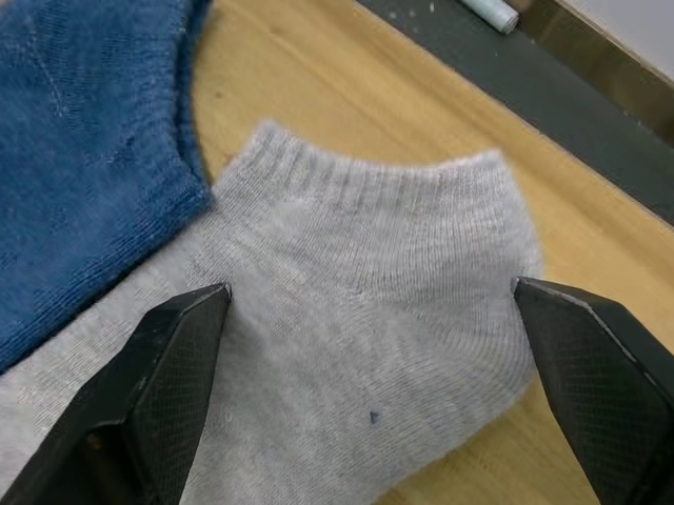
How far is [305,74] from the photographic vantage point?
0.460ft

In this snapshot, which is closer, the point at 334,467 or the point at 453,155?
the point at 334,467

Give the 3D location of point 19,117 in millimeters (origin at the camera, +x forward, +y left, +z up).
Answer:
(117, 92, 38)

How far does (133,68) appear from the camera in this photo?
121 mm

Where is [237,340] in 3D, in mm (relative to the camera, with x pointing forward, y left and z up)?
(101, 25, -22)

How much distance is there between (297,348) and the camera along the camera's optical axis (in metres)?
0.10

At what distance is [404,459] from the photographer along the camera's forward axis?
9.4 cm

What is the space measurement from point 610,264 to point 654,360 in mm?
74

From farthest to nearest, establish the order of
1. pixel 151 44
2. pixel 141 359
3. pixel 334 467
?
pixel 151 44 > pixel 334 467 > pixel 141 359

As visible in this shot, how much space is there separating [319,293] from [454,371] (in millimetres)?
38

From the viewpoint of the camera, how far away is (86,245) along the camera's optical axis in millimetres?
106

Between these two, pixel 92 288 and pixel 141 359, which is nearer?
pixel 141 359

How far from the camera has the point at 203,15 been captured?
13.6cm

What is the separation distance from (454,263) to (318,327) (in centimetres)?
3.8

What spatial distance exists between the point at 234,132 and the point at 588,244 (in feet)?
0.38

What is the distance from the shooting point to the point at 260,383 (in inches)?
3.90

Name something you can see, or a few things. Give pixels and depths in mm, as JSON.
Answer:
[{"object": "light grey sock", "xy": [357, 348], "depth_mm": 101}]

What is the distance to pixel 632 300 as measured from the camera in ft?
0.41
